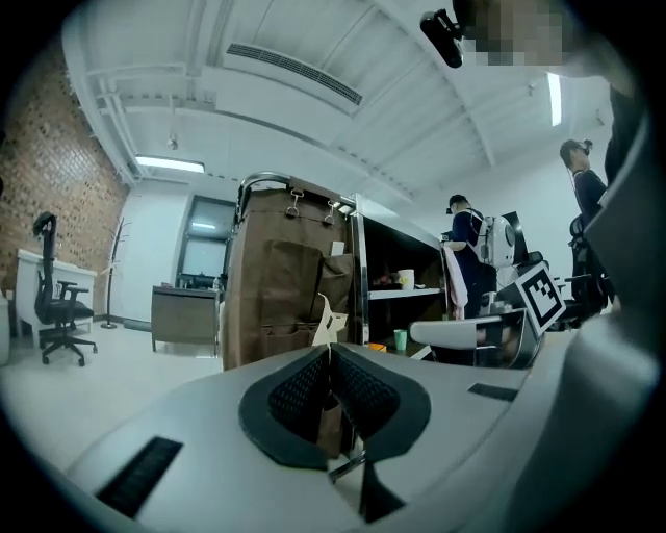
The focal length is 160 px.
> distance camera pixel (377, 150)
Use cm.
239.9
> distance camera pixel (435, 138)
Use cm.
199.7
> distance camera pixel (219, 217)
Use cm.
314.5
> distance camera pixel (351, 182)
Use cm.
300.9
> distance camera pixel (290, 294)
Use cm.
33.0
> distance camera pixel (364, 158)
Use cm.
260.8
